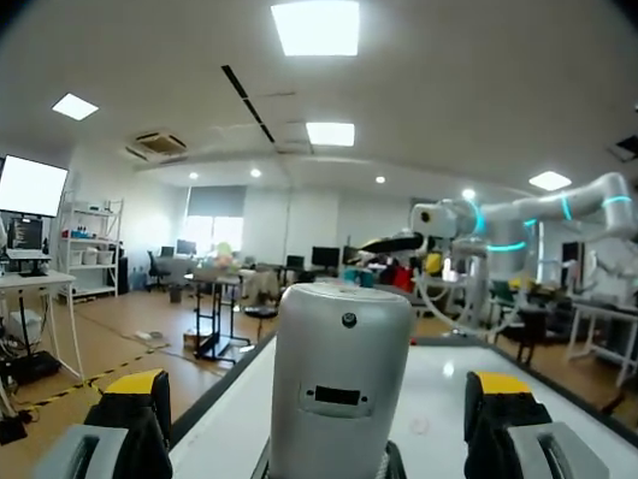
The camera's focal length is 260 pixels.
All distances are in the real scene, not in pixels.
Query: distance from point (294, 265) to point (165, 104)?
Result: Looks like 3.70 meters.
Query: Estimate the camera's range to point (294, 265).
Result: Roughly 5.01 meters.
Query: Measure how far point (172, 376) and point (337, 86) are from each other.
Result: About 2.96 meters apart.
